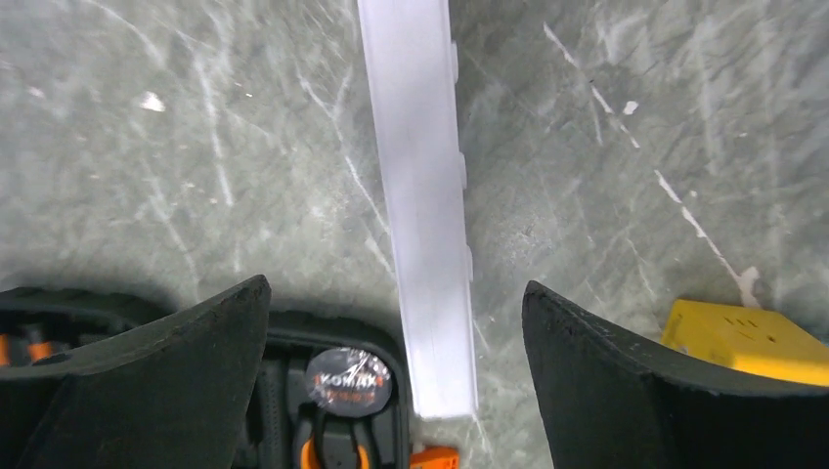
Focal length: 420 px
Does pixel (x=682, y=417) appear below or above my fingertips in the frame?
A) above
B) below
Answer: B) below
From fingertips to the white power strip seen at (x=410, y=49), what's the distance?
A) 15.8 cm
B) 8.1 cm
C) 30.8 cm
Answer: B) 8.1 cm
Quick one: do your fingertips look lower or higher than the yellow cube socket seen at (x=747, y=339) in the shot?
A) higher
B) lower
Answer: A) higher
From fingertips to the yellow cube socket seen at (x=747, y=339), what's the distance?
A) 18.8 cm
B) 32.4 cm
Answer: A) 18.8 cm
